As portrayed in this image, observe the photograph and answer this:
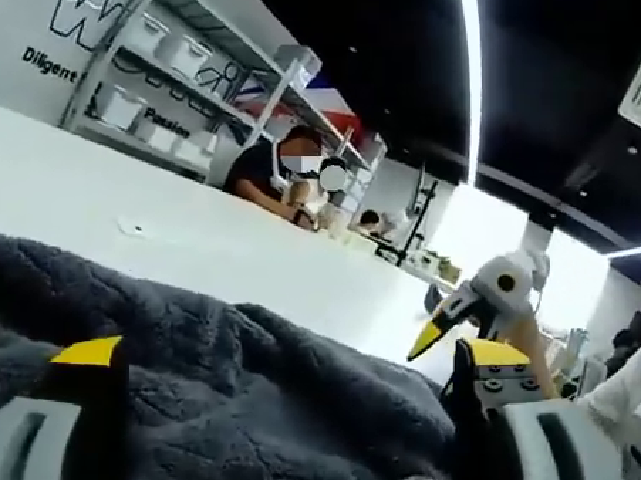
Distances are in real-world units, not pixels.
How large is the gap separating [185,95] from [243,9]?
112.3cm

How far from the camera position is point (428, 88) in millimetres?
3396

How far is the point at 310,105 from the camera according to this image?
3042 millimetres

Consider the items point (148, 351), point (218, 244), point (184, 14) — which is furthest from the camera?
point (184, 14)

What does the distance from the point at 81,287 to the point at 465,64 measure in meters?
3.54

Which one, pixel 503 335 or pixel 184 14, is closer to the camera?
pixel 503 335

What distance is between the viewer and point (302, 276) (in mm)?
588

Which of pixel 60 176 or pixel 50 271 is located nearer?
pixel 50 271

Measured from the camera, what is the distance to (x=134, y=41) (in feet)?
4.45

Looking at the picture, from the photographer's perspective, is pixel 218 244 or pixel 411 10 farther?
pixel 411 10

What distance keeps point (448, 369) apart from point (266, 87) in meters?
3.37

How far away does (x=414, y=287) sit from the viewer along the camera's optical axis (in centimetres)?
131.1

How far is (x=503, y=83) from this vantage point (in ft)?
8.50

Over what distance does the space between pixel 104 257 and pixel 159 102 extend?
2.65 meters

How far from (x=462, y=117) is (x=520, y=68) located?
1.53 m

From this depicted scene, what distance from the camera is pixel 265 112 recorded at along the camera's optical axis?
2480 millimetres

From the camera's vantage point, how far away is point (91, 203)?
12.73 inches

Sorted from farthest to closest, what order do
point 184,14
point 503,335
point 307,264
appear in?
point 184,14 → point 307,264 → point 503,335

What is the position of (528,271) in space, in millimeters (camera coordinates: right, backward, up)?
(236, -281, -43)

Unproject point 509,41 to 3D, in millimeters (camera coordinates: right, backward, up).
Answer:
(1826, -1919, 1759)

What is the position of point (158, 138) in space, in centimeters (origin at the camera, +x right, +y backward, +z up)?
(-121.9, -192.7, 74.2)

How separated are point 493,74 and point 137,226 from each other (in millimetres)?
3586

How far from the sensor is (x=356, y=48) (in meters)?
3.12
